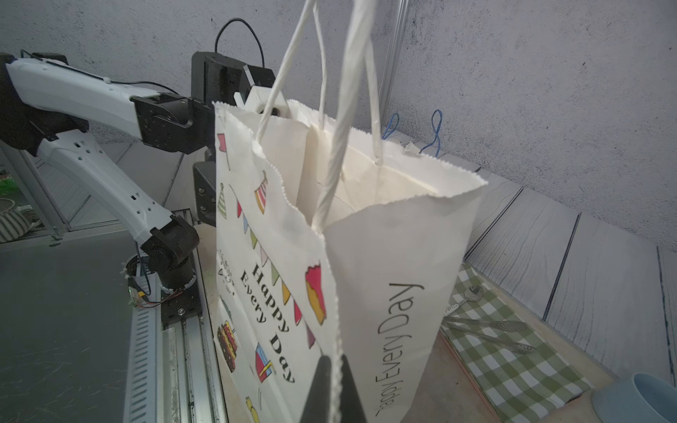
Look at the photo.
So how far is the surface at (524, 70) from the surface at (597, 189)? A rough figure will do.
292 mm

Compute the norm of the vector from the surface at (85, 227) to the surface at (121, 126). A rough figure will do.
470 mm

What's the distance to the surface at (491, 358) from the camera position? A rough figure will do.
460 mm

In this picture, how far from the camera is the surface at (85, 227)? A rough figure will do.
611 mm

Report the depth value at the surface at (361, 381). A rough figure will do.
141 mm

